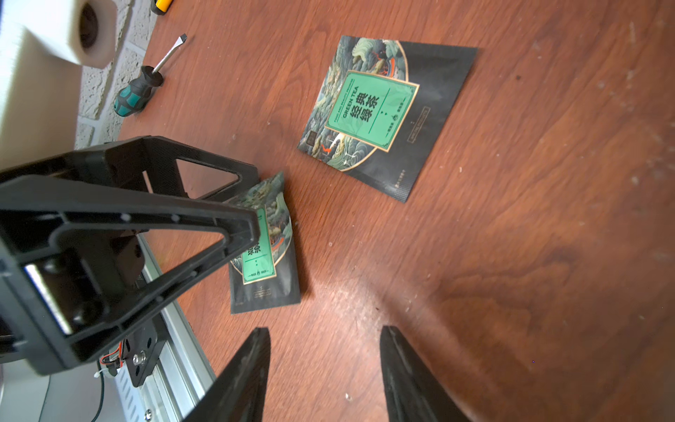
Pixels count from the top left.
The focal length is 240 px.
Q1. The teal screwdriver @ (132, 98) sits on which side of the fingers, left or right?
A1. Left.

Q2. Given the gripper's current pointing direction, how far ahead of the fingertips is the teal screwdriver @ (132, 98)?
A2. 11.8 inches.

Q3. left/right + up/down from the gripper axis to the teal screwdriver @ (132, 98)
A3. Left by 10.9 inches, up by 2.6 inches.

